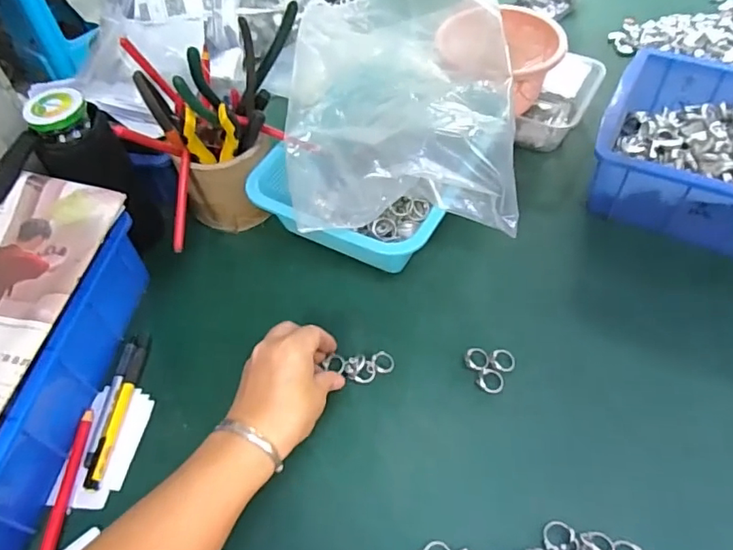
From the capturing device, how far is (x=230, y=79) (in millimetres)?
580

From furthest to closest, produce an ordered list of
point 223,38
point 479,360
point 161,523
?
point 223,38, point 479,360, point 161,523

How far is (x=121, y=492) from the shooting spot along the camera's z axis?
41.6 cm

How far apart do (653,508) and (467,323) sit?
201mm

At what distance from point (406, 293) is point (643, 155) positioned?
294 millimetres

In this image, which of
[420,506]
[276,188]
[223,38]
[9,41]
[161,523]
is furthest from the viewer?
[9,41]

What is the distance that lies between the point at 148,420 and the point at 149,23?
410 mm

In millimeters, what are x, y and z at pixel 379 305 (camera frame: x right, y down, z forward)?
(13, 29, 500)

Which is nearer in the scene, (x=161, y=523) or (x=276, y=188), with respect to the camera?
(x=161, y=523)

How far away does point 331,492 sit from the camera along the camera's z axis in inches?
15.72

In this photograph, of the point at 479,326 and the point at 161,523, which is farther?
the point at 479,326

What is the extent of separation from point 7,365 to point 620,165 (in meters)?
0.538

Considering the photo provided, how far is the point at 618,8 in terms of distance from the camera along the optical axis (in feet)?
2.585

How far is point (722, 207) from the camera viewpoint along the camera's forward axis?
48.5 centimetres

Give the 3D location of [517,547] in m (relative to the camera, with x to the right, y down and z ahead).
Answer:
(0.107, 0.192, 0.369)

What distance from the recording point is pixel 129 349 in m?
0.482

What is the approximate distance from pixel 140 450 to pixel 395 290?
0.261m

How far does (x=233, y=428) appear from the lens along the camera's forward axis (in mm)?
362

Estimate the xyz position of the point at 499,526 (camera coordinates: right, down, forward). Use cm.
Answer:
(9.7, 18.3, 38.0)

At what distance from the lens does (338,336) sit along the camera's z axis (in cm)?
48.6

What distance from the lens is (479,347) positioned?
0.464 metres

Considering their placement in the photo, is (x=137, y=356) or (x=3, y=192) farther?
(x=137, y=356)

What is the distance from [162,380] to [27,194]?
190 mm
